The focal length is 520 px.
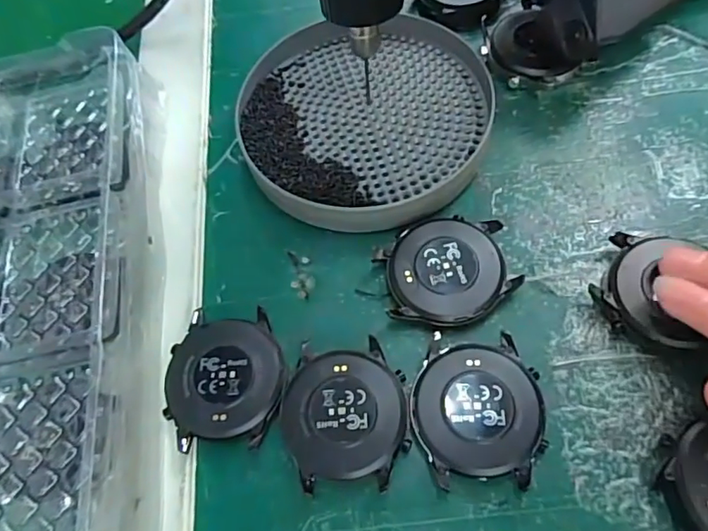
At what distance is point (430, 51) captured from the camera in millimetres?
259

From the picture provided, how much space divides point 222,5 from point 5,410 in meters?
0.23

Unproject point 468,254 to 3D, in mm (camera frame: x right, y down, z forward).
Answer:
(45, -4, 205)

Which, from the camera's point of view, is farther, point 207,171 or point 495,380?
point 207,171

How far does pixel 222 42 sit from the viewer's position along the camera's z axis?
0.946 ft

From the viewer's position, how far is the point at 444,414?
0.18m

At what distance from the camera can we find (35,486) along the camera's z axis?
18.0 centimetres

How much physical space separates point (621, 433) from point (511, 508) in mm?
46

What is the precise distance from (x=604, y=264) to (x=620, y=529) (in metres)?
0.10

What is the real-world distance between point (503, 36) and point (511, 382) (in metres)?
0.17

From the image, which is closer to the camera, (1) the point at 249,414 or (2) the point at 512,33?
(1) the point at 249,414

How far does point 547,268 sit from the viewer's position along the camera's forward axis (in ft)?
0.69

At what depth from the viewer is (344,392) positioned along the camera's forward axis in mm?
187

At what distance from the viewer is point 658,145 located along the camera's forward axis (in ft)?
0.76

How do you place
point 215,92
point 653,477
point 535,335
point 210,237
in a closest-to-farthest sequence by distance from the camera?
1. point 653,477
2. point 535,335
3. point 210,237
4. point 215,92

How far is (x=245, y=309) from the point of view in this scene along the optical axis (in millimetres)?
216

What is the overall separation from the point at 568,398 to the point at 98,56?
0.27 m

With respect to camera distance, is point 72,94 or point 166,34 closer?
point 72,94

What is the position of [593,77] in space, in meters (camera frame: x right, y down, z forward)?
(0.114, -0.090, 0.252)

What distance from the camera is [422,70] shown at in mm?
254

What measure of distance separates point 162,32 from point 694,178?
0.912ft

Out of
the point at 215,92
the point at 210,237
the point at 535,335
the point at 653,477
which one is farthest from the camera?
the point at 215,92

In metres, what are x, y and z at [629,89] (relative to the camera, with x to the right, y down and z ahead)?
(0.129, -0.083, 0.247)
